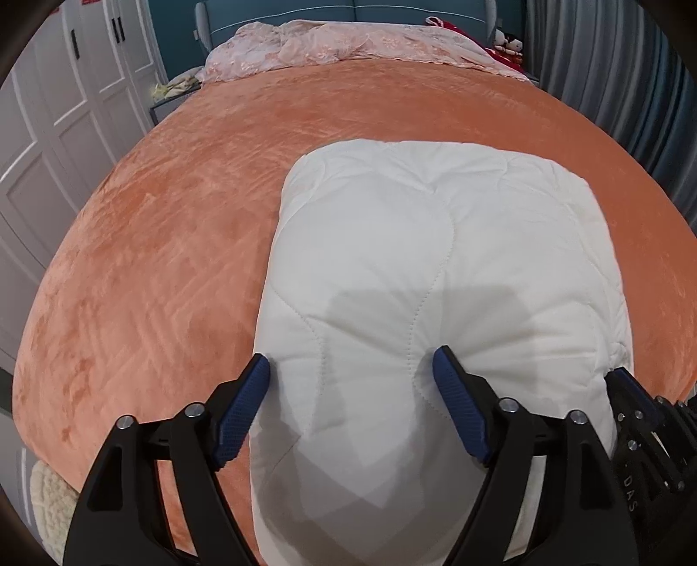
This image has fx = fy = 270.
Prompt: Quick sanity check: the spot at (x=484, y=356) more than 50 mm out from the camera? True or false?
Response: true

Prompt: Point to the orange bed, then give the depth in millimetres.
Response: (x=153, y=261), 258 mm

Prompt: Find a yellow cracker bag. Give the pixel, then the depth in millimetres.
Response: I can't find the yellow cracker bag in this picture.

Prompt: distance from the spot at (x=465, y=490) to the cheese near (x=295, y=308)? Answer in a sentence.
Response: I don't see the cheese anywhere in the frame.

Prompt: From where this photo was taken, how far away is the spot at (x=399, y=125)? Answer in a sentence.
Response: The distance between the camera and the spot at (x=399, y=125) comes out to 409 mm.

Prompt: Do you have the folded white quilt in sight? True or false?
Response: true

